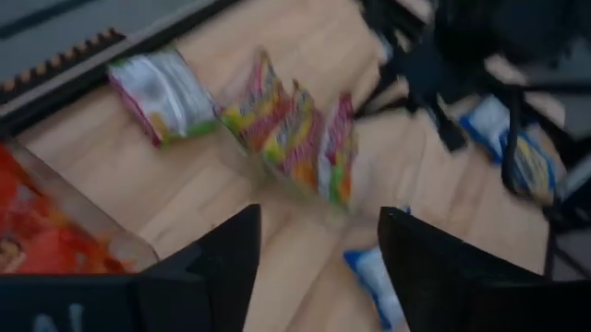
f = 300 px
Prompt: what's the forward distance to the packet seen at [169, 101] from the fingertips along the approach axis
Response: About 29 centimeters.

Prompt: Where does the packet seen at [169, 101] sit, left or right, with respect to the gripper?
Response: Left.

